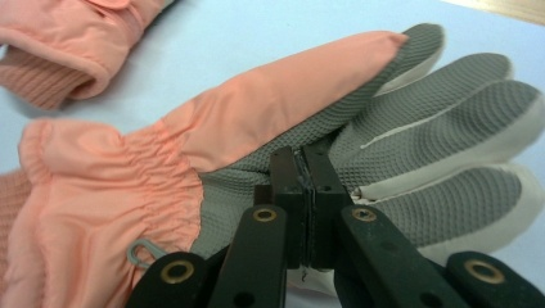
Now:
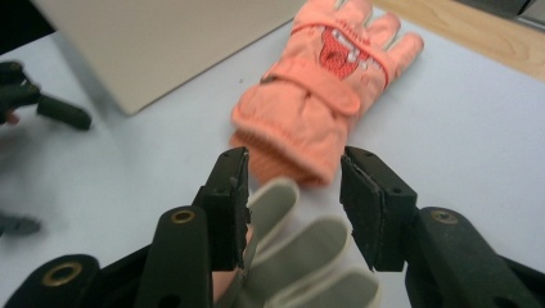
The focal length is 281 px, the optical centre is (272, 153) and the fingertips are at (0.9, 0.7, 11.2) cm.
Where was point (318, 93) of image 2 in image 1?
out of view
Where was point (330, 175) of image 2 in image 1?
[97, 68]
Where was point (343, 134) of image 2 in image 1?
[116, 30]
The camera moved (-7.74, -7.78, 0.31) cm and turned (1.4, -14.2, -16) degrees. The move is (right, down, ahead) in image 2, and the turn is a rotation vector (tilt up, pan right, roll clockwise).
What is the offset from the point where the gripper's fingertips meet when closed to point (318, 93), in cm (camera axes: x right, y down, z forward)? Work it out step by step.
Same point in image 1: out of view, so can't triangulate
Estimated depth ≈ 18.7 cm
Right of the camera = (x - centre x) · depth / focal length = (318 - 272) · 18.7 / 281 = 3.1 cm
Down from the camera = (y - centre y) · depth / focal length = (93 - 153) · 18.7 / 281 = -4.0 cm
From the fingertips = (right, down, depth) - fingertips = (3.1, -4.0, 18.7) - (0.9, 0.7, 11.2) = (2.2, -4.7, 7.5) cm
Is that point where the fingertips would close? no
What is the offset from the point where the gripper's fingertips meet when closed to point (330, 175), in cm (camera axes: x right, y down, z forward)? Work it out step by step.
Same point in image 1: (97, 68)
Lens distortion: small
With the camera's turn undone = (97, 68) rotated by (-1.4, 14.2, 16) degrees = (207, 52)
Disparity in x = 207 - 330 = -123 px
Pixels from centre = 207 - 272 = -65 px
Depth = (focal length · move right - pixels from centre · move ahead) / disparity = (281 · (-7.74) - (-65) · 0.31) / (-123) = (-2174.94 - (-20.15)) / (-123) = -2154.79 / (-123) = 17.5 cm
Right of the camera = (x - centre x) · depth / focal length = (330 - 272) · 17.5 / 281 = 3.6 cm
Down from the camera = (y - centre y) · depth / focal length = (175 - 153) · 17.5 / 281 = 1.4 cm
From the fingertips = (right, down, depth) - fingertips = (3.6, 1.4, 17.5) - (0.9, 0.7, 11.2) = (2.7, 0.7, 6.3) cm
Is that point where the fingertips would close? no
